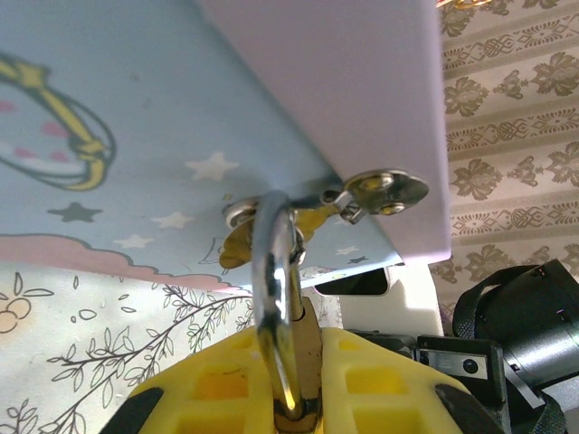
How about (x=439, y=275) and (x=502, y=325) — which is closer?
(x=502, y=325)

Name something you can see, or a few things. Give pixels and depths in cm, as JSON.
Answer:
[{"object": "padlock", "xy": [270, 272], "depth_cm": 6.1}]

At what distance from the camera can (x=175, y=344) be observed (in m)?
0.128

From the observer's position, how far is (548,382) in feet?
0.607

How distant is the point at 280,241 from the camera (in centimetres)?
6.3

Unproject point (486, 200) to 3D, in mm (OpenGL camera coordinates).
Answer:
(315, 28, -569)

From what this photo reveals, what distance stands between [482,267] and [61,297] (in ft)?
1.977

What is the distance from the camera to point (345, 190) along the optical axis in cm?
7.1

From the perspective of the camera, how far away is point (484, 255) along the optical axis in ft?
1.856

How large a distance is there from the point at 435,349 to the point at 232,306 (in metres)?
0.095

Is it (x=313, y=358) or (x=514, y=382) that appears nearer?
(x=313, y=358)

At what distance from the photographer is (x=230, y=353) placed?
0.254ft

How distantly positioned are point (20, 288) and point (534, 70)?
69.3 cm

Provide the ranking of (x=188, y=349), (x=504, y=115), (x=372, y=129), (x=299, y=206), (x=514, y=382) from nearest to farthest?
(x=372, y=129), (x=299, y=206), (x=188, y=349), (x=514, y=382), (x=504, y=115)

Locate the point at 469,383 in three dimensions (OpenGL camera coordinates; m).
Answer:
(0.076, -0.071, -0.149)

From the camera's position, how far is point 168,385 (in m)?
0.065

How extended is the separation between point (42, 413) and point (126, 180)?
66 mm

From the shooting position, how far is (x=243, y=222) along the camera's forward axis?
7.9cm
